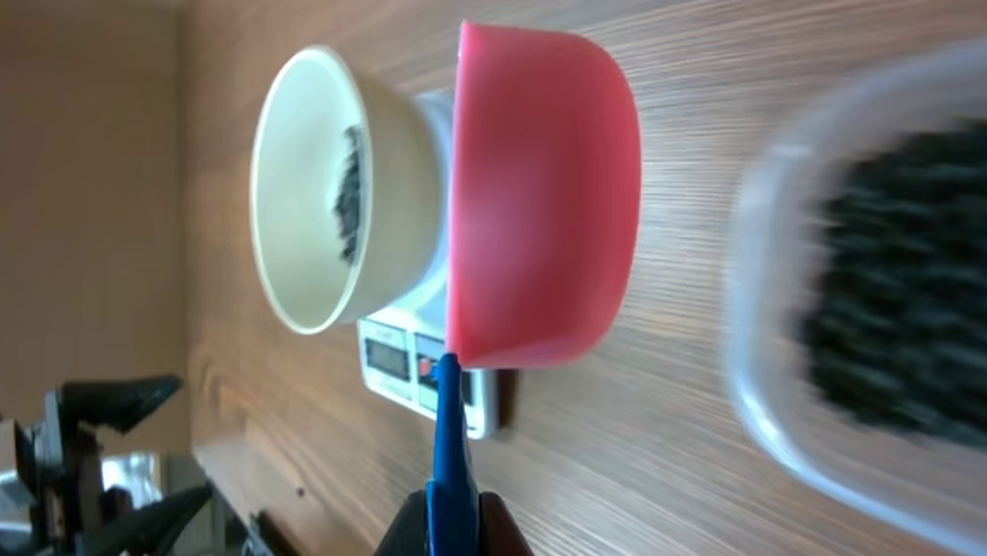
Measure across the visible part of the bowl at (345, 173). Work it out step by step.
True span ≈ 13.6 cm
Opposite edges: (348, 65), (348, 321)
Span in pixels = 321 - 65 = 256 px
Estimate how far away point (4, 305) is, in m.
0.87
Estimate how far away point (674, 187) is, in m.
0.26
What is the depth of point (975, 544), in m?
0.16
